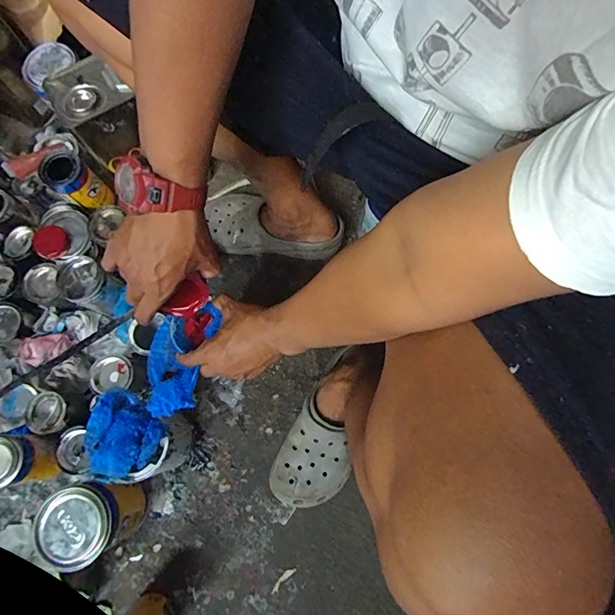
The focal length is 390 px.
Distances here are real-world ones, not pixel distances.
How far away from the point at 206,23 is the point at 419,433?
12.16 inches

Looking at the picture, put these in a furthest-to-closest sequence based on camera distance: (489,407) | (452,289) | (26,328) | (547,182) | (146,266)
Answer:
(26,328), (146,266), (452,289), (489,407), (547,182)

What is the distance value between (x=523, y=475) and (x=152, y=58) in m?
0.361

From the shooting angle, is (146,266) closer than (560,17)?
No

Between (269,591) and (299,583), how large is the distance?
0.164 ft

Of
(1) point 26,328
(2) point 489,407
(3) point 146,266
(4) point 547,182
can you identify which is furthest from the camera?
(1) point 26,328

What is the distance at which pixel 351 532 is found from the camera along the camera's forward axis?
643 millimetres

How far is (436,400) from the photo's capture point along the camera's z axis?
227 mm

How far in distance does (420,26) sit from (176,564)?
76.5 cm

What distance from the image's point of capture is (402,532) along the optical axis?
0.203 meters

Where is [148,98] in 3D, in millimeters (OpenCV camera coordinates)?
(-129, -170, 317)

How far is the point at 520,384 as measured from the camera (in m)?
0.214

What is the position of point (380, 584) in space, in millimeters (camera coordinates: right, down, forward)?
(117, 443, 621)

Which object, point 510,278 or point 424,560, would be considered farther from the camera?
point 510,278

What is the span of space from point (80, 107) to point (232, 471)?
2.026ft

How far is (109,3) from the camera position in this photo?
1.239 feet

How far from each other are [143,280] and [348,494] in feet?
1.619

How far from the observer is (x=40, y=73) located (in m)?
0.719

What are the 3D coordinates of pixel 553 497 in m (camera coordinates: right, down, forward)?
(0.114, 0.088, 0.181)

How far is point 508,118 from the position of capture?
22.6 centimetres

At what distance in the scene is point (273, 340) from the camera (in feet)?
1.479

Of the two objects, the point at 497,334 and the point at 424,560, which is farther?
the point at 497,334

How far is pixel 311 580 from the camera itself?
2.055 feet
